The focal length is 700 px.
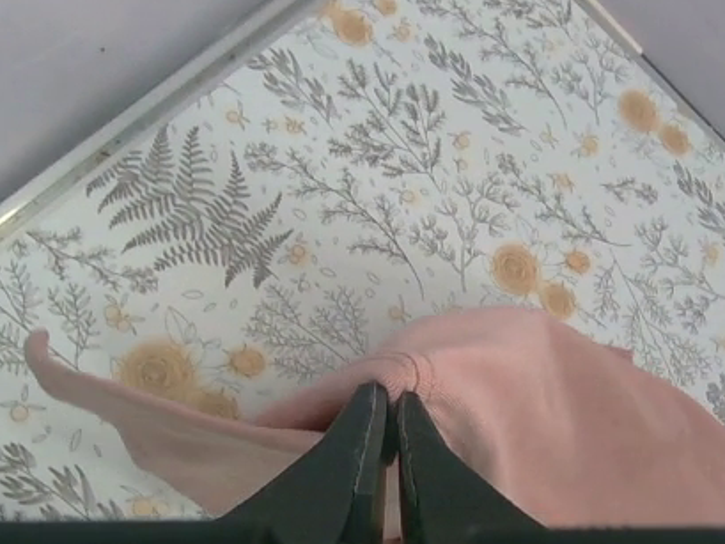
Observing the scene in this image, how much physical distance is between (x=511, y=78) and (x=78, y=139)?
13.08 inches

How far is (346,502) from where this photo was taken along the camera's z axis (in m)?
0.084

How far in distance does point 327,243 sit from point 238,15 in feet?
0.648

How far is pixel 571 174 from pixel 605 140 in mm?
51

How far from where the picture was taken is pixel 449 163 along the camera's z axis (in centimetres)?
53.1

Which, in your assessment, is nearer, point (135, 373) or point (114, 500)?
point (114, 500)

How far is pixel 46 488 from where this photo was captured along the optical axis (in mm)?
392

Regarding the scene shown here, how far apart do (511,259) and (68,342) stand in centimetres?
30.8

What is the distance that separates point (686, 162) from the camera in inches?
23.50

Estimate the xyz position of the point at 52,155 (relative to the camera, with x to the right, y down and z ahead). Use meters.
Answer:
(-0.204, -0.077, 0.473)

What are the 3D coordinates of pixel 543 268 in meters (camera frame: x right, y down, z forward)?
(0.138, -0.002, 0.525)

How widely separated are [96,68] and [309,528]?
0.427 metres

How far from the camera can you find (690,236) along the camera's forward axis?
57.2 centimetres

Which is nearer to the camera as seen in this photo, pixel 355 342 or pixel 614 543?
pixel 614 543

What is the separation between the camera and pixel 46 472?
1.296ft

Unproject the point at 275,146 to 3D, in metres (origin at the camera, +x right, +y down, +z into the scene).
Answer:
(-0.060, -0.087, 0.497)

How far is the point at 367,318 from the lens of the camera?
1.557ft

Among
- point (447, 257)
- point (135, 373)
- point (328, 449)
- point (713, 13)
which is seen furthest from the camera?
point (713, 13)

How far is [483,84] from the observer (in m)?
0.563

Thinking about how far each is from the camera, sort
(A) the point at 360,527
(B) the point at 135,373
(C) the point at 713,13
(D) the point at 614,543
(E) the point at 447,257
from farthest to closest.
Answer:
(C) the point at 713,13 → (E) the point at 447,257 → (B) the point at 135,373 → (A) the point at 360,527 → (D) the point at 614,543

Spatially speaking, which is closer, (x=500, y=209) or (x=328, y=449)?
(x=328, y=449)

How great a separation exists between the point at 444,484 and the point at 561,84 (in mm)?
550

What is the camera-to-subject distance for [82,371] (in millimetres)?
418
